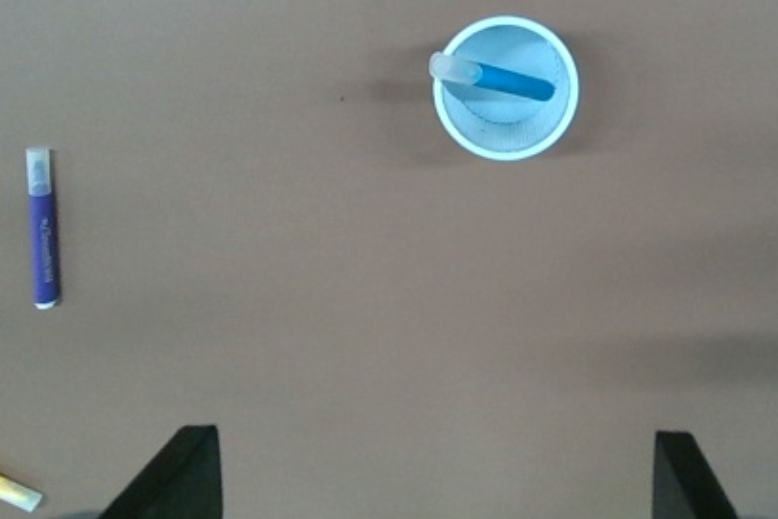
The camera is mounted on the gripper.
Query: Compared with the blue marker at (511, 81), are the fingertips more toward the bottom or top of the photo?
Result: bottom
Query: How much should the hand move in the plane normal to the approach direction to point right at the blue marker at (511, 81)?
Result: right 0.027 m, up 0.087 m
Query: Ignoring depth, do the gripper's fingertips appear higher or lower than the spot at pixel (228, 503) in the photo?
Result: higher
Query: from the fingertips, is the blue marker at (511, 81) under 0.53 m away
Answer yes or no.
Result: yes
